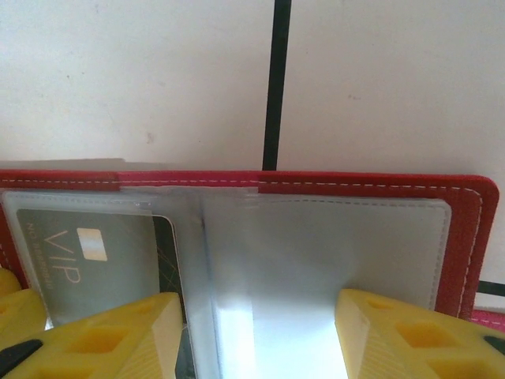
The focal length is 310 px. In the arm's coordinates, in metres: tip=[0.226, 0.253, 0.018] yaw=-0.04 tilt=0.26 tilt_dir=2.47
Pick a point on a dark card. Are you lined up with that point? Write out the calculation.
Dark card: pixel (166, 253)
Going straight down, the gripper lands at: (261, 301)
Offset right in the image ≈ -0.027 m
Offset up in the image ≈ 0.017 m
Image right, in the arm's axes = (cos(yaw), sin(yaw)) = (cos(-0.04), sin(-0.04)) = (0.999, -0.040)
Image up, in the arm's axes = (-sin(yaw), cos(yaw)) = (0.040, 0.999)
Move = offset right × image right + offset up × image up = -0.027 × (0.999, -0.040) + 0.017 × (0.040, 0.999) = (-0.026, 0.018) m
New position = tip + move = (0.226, 0.253) + (-0.026, 0.018) = (0.200, 0.271) m
Distance to move = √((-0.026)² + 0.018²) = 0.032 m
Lined up (within 0.02 m)? 0.032 ≥ 0.02, so no
